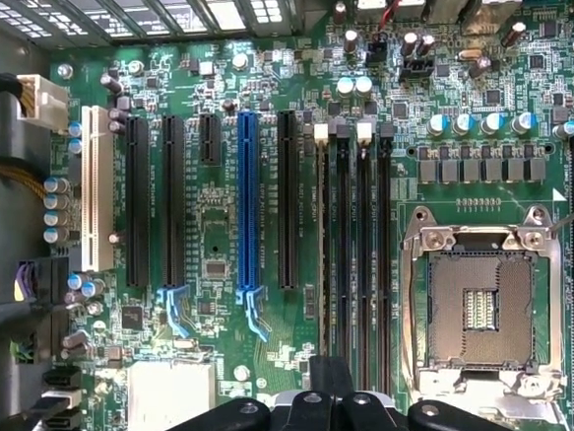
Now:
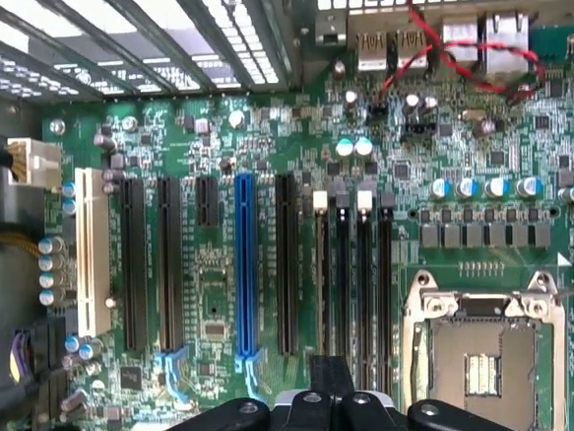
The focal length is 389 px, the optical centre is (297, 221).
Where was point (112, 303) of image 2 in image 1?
[115, 238]
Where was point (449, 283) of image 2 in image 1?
[447, 218]
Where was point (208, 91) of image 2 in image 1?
[213, 34]
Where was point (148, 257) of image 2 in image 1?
[151, 198]
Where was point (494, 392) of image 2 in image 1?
[492, 326]
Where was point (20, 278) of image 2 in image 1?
[25, 216]
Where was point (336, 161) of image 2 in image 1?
[336, 101]
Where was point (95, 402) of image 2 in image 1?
[96, 343]
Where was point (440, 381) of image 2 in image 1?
[439, 315]
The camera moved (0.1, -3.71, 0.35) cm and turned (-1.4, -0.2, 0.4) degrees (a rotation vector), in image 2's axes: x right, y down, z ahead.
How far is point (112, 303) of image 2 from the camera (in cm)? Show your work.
Match in image 1: (115, 238)
Lens distortion: small
Corrected for the turn = (115, 238) rotated by (1.4, 0.2, -0.4) degrees = (117, 230)
Parallax in y = 230 - 303 = -73 px
Pixels from centre = 230 - 221 = 9 px
Depth = (focal length · move down - pixels from centre · move ahead) / parallax = (389 · (-3.71) - 9 · 0.35) / (-73) = (-1443.19 - 3.15) / (-73) = -1446.34 / (-73) = 19.8 cm
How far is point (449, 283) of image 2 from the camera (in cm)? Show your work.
Match in image 1: (447, 218)
Lens distortion: small
Corrected for the turn = (447, 218) rotated by (1.4, 0.2, -0.4) degrees = (449, 207)
Parallax in y = 207 - 283 = -76 px
Pixels from centre = 207 - 221 = -14 px
Depth = (focal length · move down - pixels from centre · move ahead) / parallax = (389 · (-3.71) - (-14) · 0.35) / (-76) = (-1443.19 - (-4.9)) / (-76) = -1438.29 / (-76) = 18.9 cm
